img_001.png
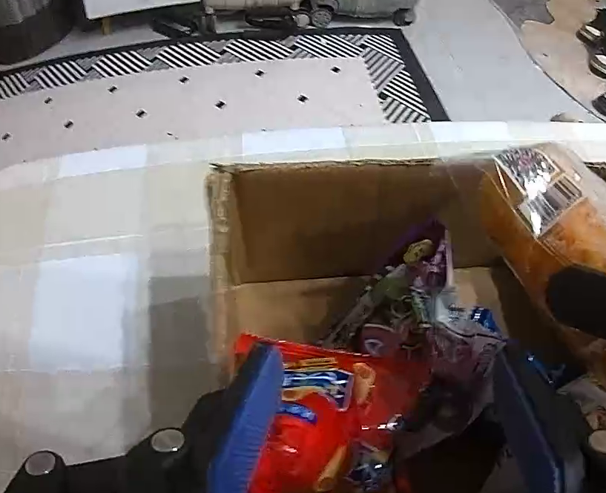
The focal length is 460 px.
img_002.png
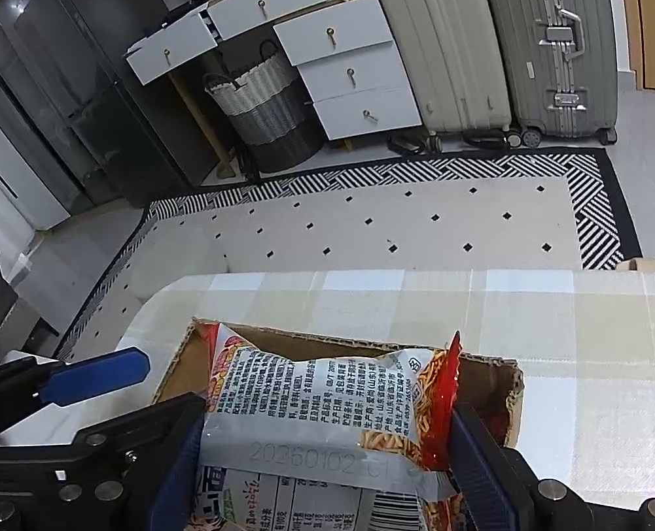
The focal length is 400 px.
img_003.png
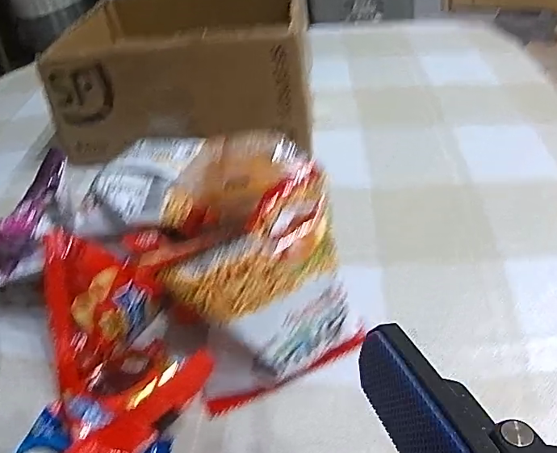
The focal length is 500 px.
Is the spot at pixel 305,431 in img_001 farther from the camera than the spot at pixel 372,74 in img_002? no
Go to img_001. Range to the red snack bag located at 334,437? 19 cm
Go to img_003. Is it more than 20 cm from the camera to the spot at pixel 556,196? yes
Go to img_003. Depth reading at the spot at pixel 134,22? 51 cm
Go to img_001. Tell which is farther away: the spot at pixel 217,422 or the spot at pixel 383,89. the spot at pixel 383,89
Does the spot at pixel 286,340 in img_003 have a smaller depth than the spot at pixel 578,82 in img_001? yes
